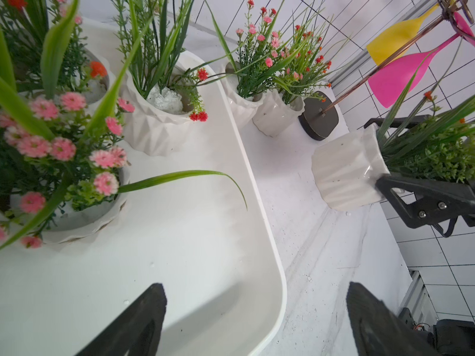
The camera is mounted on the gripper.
Should someone who says the orange-flowered potted gypsophila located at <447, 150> appears right of the gripper in the wrist camera view be corrected?
a: no b: yes
a
Gripper's leading side when heading for the orange-flowered potted gypsophila, camera view: left or right?
a: right b: left
a
Suppose the picture is shown in a mirror. Does the white flower pot located at <348, 163> then appear on the right?
a: no b: yes
a
